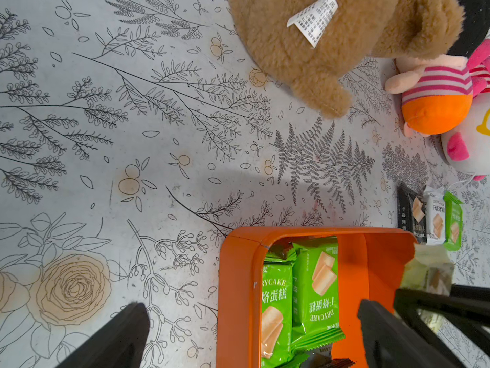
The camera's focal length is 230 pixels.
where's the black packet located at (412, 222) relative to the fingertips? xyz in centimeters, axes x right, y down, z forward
(21.4, -0.1, 20.4)

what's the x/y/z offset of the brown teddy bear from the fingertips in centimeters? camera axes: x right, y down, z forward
(15.5, -19.2, 13.3)

